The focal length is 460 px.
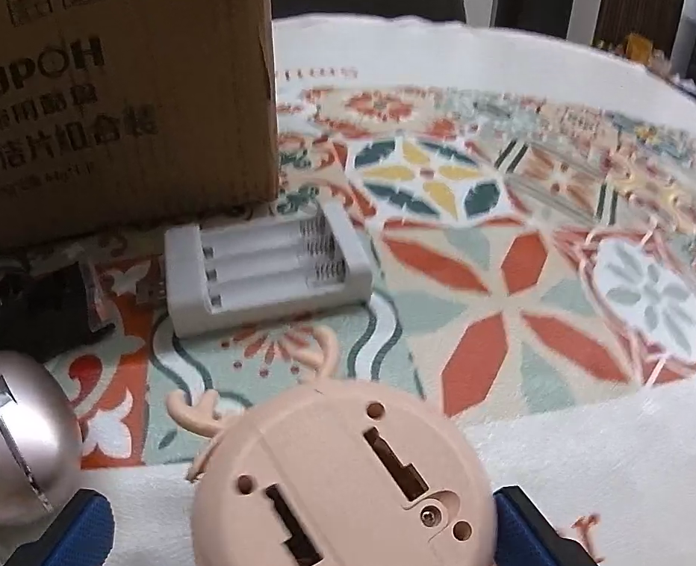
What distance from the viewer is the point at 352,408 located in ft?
0.328

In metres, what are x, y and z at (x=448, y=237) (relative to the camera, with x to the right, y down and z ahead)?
(0.046, -0.022, 0.208)

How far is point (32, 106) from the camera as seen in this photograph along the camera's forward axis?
0.478 feet

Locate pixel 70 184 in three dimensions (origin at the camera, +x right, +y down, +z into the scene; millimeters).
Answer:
(-121, -49, 176)

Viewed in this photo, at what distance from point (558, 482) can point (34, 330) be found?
0.185 meters

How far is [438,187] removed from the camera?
239 millimetres

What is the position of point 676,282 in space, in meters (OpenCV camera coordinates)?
(0.180, -0.009, 0.205)

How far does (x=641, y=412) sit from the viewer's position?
14.6cm

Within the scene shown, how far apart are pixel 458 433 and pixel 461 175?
0.182 metres

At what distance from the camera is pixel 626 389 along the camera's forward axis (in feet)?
0.504

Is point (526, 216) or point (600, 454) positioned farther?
point (526, 216)

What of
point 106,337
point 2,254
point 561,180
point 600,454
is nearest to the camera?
point 600,454

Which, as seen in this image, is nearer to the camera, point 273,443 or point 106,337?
point 273,443

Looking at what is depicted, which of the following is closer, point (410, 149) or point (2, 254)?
point (2, 254)

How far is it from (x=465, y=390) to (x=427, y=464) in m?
0.061

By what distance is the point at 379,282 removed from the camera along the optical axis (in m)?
0.183

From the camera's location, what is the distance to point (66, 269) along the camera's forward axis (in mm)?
149

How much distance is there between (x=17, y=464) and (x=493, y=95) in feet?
1.324

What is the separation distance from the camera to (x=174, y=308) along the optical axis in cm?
14.9

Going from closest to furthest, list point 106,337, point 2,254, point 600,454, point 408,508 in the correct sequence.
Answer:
1. point 408,508
2. point 600,454
3. point 106,337
4. point 2,254

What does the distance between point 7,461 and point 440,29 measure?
2.105ft

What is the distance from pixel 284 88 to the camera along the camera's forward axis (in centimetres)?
34.0

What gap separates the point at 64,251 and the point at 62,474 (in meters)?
0.130
